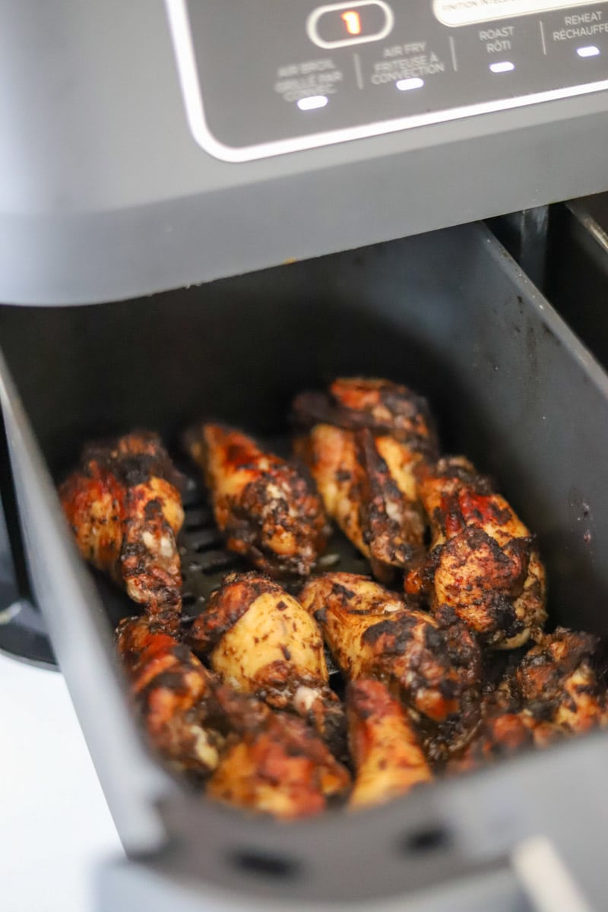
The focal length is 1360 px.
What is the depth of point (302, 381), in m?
0.538
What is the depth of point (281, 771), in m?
0.364
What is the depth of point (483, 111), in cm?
39.6
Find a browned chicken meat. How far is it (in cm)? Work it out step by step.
Pixel: (368, 465)
Endpoints: (346, 379), (392, 574)
Apparent size = √((392 - 346)² + (574 - 379)²) = 200 px
Actual size ≈ 7.5 cm
Depth = focal length × actual size / apparent size = 1360 × 7.5 / 200 = 51.0 cm
